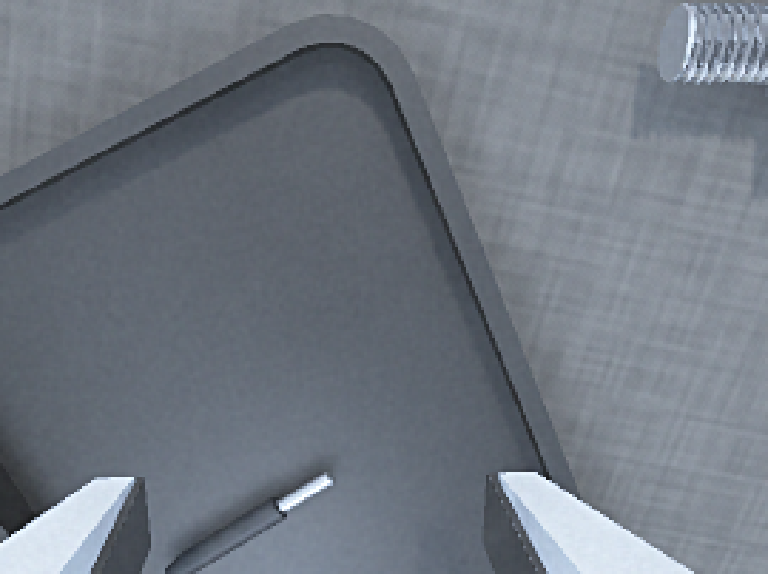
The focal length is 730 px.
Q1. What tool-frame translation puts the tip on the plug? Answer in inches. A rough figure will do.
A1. 1 left, then 2 down, then 3 forward

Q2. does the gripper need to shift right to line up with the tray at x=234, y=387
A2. no

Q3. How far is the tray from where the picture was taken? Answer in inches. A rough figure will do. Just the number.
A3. 8

